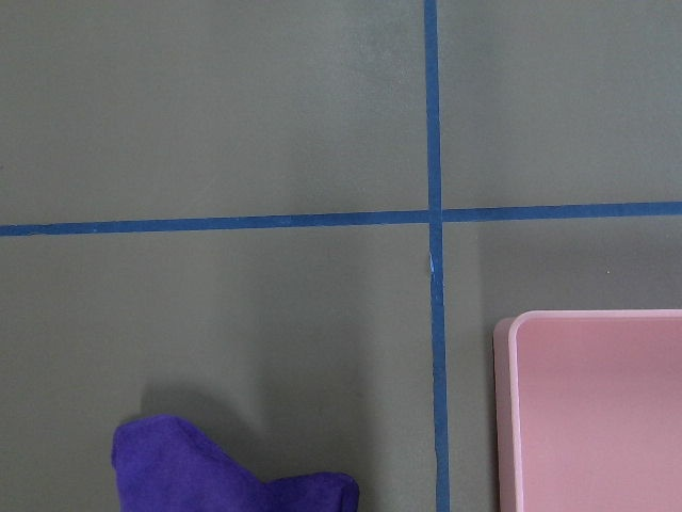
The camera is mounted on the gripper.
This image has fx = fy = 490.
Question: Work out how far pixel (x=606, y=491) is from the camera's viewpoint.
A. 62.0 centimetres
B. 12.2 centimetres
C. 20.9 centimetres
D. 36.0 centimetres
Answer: D

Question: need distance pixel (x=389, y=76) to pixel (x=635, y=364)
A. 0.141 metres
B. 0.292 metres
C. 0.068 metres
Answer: B

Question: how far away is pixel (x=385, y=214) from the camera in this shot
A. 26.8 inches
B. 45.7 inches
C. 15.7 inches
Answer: C

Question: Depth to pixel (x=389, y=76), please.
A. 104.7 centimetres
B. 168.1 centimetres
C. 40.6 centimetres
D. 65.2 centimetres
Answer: C

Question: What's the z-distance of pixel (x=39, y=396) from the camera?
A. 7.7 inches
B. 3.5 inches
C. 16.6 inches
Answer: C

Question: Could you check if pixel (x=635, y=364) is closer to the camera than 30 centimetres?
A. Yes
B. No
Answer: B

